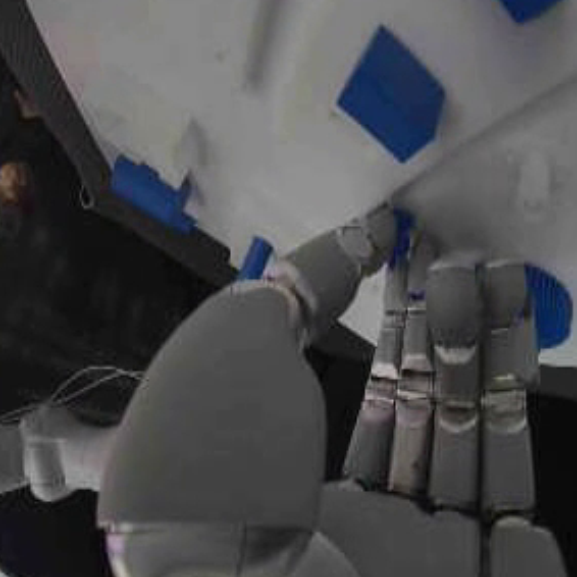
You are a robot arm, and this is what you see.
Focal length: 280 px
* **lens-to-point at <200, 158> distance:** 17.3 centimetres.
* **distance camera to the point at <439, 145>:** 7.2 centimetres.
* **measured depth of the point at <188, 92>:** 12.2 centimetres.
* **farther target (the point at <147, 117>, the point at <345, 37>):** The point at <147, 117>.
